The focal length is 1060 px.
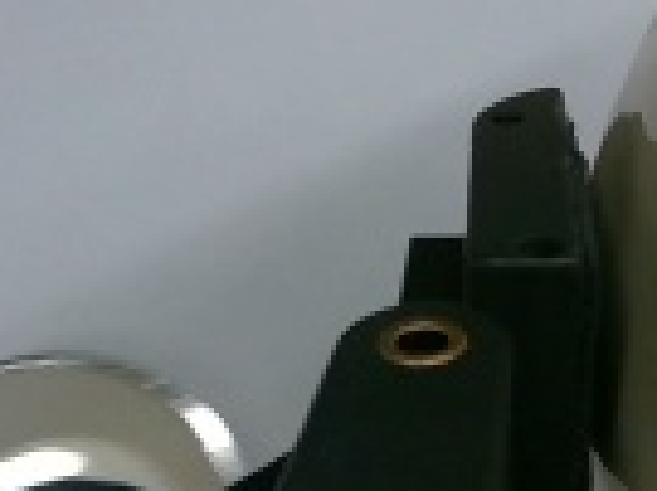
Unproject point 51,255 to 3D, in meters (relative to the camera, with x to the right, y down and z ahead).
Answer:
(-0.053, 0.002, 0.223)

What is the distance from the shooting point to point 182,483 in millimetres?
198

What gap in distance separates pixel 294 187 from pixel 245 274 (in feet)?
0.078

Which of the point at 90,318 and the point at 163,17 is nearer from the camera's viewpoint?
the point at 90,318

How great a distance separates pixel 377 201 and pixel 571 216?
145mm

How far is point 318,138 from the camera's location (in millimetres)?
240

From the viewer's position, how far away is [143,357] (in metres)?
0.212

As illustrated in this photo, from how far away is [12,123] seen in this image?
23.8 cm

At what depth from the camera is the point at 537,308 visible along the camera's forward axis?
0.269 ft

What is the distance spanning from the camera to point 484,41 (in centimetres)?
25.7

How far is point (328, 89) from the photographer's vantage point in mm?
247

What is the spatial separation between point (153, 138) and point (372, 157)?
1.83 inches

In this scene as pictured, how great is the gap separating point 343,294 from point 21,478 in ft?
0.220

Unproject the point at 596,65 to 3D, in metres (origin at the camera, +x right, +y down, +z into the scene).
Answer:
(0.067, -0.045, 0.256)

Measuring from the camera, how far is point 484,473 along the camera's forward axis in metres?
0.064

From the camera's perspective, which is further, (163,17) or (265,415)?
(163,17)

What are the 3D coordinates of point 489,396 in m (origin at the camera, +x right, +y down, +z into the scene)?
(0.011, 0.010, 0.071)

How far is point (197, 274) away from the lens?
221 millimetres

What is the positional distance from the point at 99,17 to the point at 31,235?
2.30 inches
